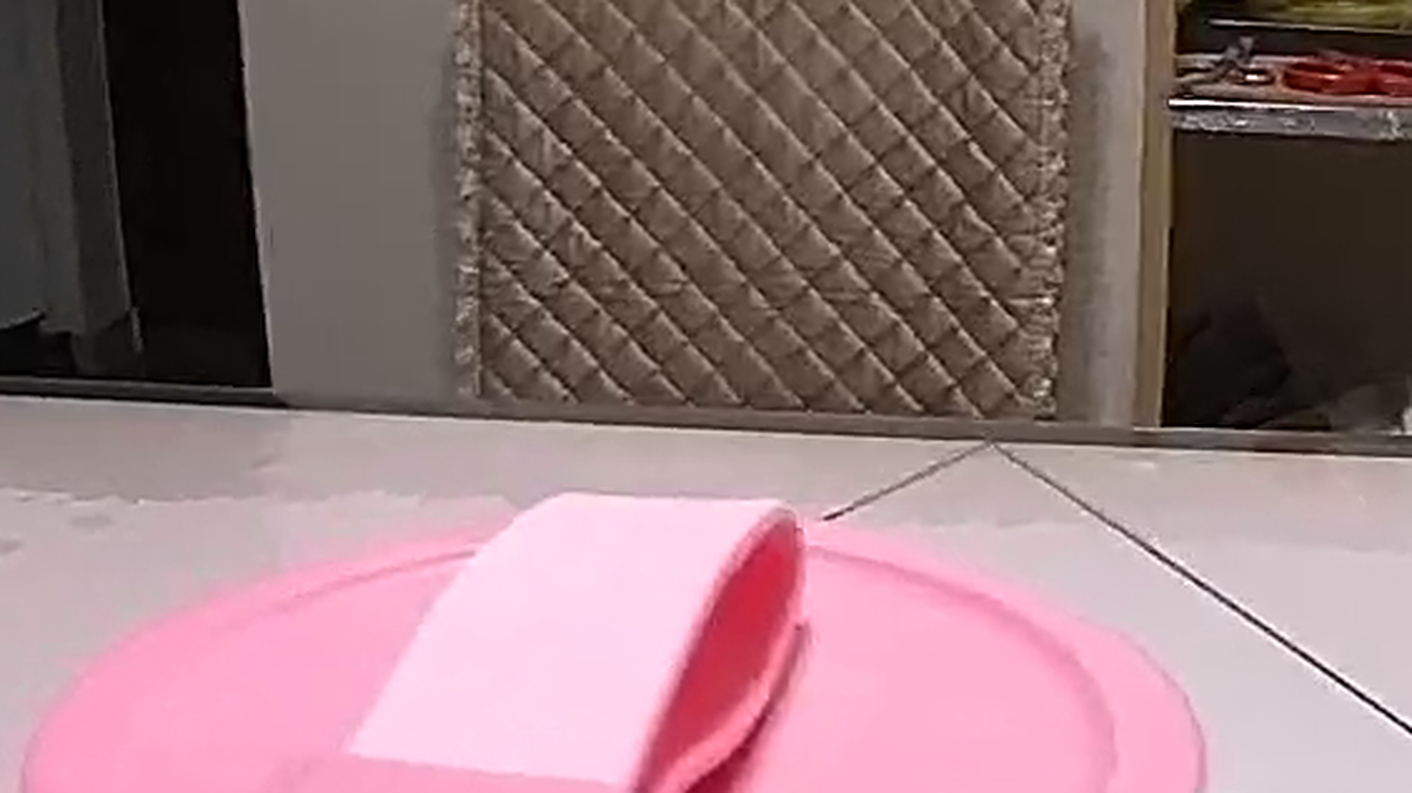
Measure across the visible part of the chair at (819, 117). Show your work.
Actual size ≈ 40.5 cm
Opposite edges: (459, 117), (1070, 117)
Size in the image = 1070 − 459 = 611 px
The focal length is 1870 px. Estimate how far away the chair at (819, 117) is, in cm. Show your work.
Distance = focal length × actual size / size in the image = 1870 × 40.5 / 611 = 124.0 cm
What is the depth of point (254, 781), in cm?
12.2
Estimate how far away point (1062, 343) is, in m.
1.248
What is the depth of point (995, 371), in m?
1.202
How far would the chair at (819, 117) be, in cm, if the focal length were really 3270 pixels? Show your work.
Distance = focal length × actual size / size in the image = 3270 × 40.5 / 611 = 216.8 cm
